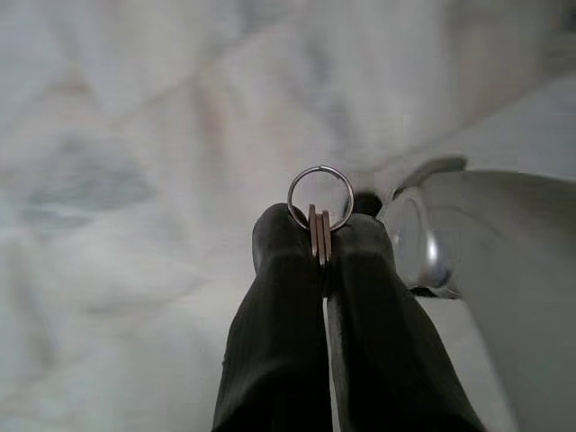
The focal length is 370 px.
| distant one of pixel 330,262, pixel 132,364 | pixel 132,364 |
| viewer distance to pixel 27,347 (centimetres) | 84.5 |
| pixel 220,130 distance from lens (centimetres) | 62.6 |
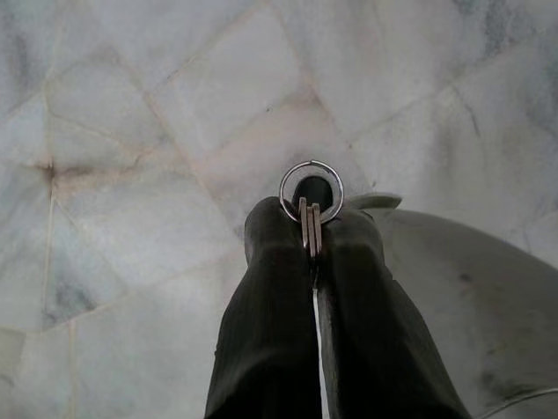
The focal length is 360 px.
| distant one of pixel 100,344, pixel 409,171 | pixel 100,344 |
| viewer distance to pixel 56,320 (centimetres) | 71.3 |
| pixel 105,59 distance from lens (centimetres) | 63.0 |
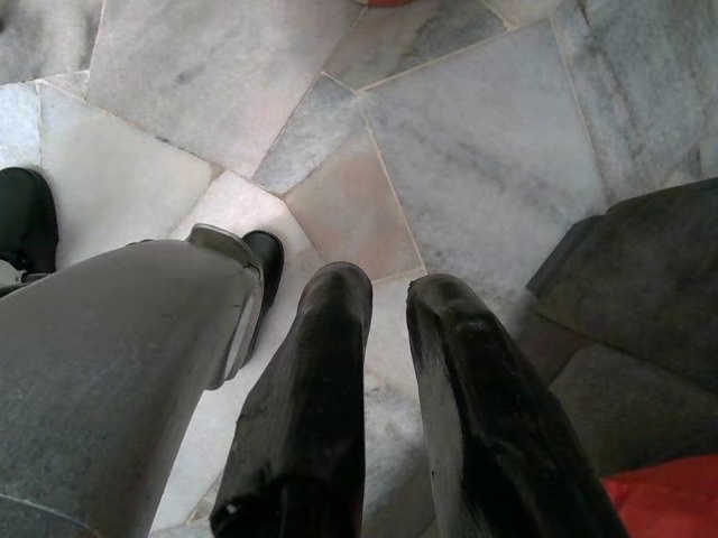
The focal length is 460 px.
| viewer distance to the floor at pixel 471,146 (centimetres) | 63.1 |
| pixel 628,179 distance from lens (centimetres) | 66.8 |
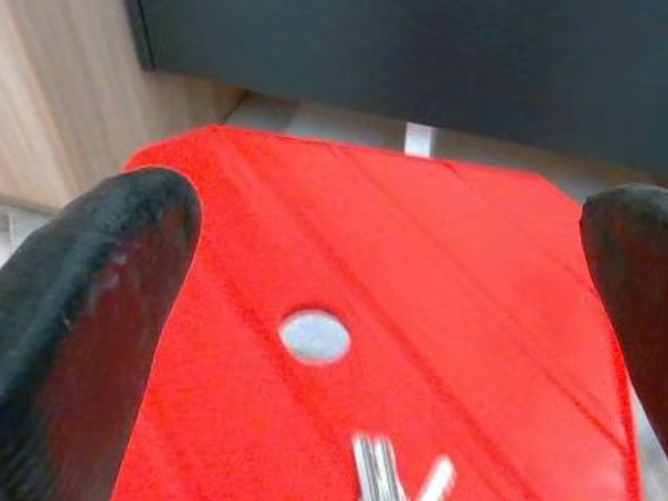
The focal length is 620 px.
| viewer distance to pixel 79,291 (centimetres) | 6.4 |
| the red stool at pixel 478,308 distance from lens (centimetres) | 25.6 |
